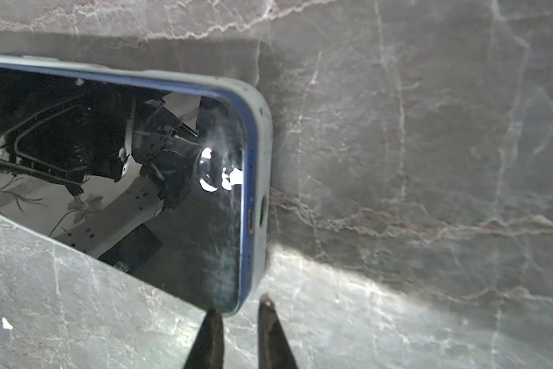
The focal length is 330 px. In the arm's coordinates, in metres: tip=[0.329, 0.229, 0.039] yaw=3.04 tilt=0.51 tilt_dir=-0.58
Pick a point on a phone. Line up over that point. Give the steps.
Phone: pixel (129, 161)
Going straight down, the gripper lands at: (253, 298)
Offset right in the picture ≈ -0.045 m
Offset up in the picture ≈ 0.038 m
Picture right, in the arm's axes = (cos(yaw), sin(yaw)) = (cos(3.04), sin(3.04)) = (-0.995, 0.101)
Picture up, in the arm's axes = (-sin(yaw), cos(yaw)) = (-0.101, -0.995)
Move = offset right × picture right + offset up × picture up = -0.045 × (-0.995, 0.101) + 0.038 × (-0.101, -0.995) = (0.041, -0.042) m
New position = tip + move = (0.329, 0.229) + (0.041, -0.042) = (0.370, 0.187) m
Length of the move = √(0.041² + (-0.042)²) = 0.059 m
Lined up already (within 0.02 m)? 0.059 ≥ 0.02, so no
